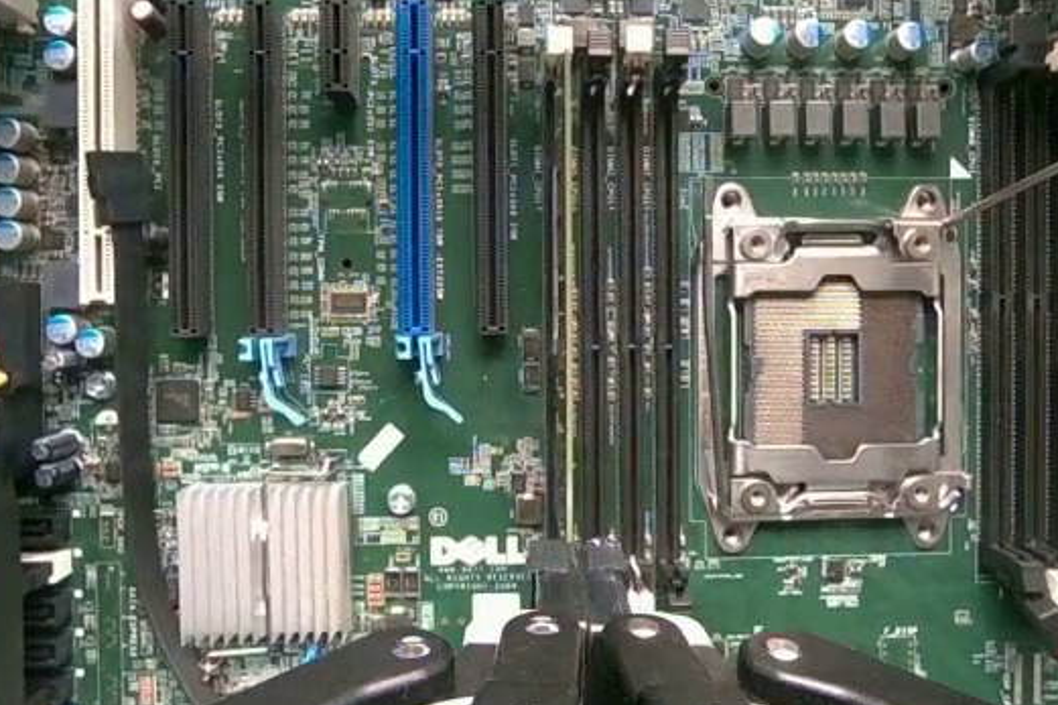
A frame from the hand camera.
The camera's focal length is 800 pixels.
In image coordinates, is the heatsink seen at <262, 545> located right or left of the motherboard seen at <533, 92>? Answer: left
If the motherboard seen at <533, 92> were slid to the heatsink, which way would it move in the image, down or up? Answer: down
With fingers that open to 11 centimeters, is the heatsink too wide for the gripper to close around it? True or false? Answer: false
